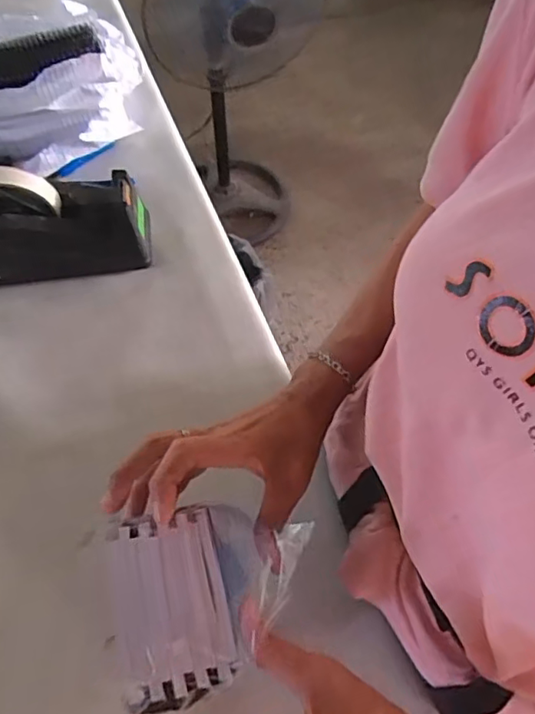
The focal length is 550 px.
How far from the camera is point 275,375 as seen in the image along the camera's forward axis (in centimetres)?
52.7

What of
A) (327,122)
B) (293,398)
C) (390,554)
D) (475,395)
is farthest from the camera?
(327,122)

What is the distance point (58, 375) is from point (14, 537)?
138mm

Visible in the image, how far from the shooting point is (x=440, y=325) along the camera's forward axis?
0.835 feet

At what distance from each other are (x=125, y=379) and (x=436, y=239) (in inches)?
13.92

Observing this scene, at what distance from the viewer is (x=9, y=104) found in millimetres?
573

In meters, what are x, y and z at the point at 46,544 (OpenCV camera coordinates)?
(-0.174, 0.146, 0.466)

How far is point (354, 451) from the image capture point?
415mm

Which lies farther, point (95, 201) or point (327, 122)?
point (327, 122)

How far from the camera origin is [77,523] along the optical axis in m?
0.476

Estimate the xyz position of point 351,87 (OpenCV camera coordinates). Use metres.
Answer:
(0.284, -0.908, 1.738)

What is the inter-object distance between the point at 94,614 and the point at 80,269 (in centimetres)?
31.4

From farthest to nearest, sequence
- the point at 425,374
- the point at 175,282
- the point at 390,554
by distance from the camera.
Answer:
1. the point at 175,282
2. the point at 390,554
3. the point at 425,374

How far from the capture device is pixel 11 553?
1.510ft

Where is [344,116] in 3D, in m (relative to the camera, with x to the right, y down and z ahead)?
(0.252, -0.791, 1.703)

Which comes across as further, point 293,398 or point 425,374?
point 293,398

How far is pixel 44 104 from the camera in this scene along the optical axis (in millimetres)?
581

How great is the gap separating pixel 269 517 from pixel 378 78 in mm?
1796

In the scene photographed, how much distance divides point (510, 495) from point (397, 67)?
1.910 metres

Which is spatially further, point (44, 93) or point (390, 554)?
point (44, 93)

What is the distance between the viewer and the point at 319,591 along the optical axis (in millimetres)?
452

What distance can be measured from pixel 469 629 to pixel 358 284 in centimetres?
127.2

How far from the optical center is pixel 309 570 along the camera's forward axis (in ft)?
1.512
